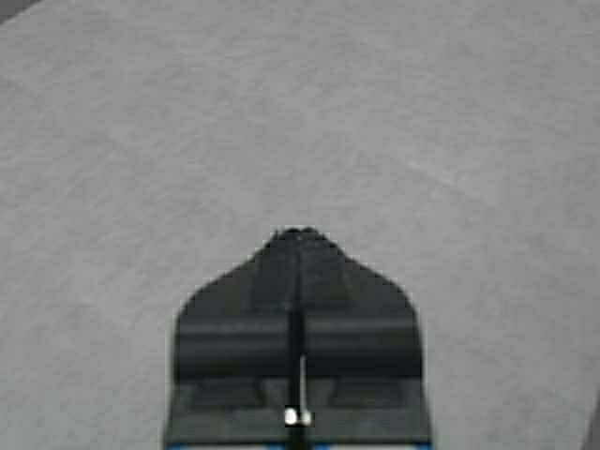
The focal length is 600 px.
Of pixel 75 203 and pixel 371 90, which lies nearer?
pixel 75 203

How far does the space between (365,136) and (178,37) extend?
50.6 cm

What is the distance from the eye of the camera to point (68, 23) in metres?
1.391

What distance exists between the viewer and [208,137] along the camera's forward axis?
4.065 ft

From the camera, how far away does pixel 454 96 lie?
1397 millimetres

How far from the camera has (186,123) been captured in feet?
4.115

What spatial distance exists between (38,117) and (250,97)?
0.434 meters

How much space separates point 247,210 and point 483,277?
0.459m

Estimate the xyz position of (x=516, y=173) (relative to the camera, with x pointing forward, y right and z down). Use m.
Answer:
(1.280, 0.403, -0.078)

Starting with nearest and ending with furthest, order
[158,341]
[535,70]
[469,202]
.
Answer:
[158,341]
[469,202]
[535,70]

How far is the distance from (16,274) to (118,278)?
0.561 feet

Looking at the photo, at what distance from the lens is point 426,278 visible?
110.5 centimetres

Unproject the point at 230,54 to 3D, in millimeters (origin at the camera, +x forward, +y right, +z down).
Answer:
(1387, -222, -359)

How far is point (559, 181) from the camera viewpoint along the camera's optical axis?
128.2cm

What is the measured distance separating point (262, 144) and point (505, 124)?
1.813 feet

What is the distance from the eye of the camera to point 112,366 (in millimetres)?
949

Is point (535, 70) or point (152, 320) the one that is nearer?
point (152, 320)

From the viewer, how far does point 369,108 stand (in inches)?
52.75

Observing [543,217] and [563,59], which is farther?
[563,59]

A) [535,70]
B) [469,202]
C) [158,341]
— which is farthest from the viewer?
[535,70]

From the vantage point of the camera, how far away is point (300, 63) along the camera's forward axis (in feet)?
4.588

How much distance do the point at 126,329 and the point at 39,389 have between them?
152 mm

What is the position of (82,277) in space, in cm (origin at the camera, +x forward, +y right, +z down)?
(103.0, -41.8, 11.6)
